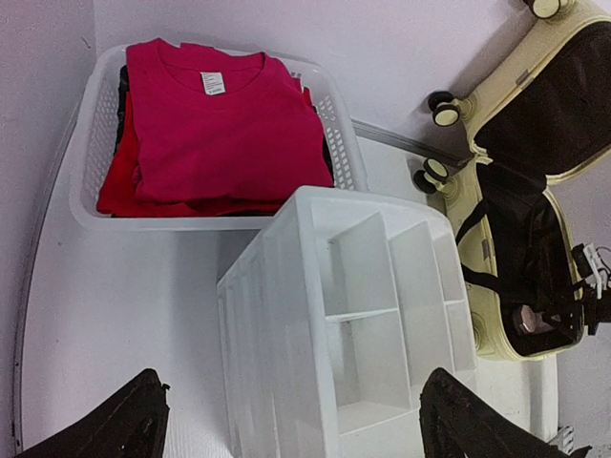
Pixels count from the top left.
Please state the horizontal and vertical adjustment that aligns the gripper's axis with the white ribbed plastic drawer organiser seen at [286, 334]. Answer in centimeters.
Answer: Left: 0.5cm and down: 4.3cm
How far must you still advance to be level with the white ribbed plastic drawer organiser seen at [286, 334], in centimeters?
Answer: Around 7.0cm
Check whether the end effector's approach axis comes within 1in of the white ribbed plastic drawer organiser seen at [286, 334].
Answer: No
